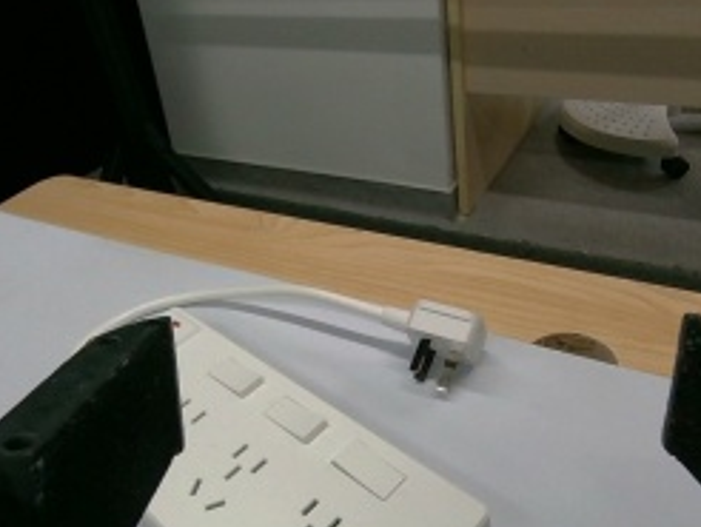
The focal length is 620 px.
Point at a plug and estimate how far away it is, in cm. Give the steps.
Pixel: (448, 331)
Endpoints: (415, 340), (477, 360)
Size in pixels = sqrt((477 - 415)^2 + (360 - 340)^2) = 65 px
Actual size ≈ 3.3 cm
Distance from the camera = focal length * actual size / size in pixels = 620 * 3.3 / 65 = 31.5 cm
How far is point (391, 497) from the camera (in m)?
0.237
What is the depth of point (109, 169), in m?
1.487
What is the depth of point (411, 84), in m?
1.462
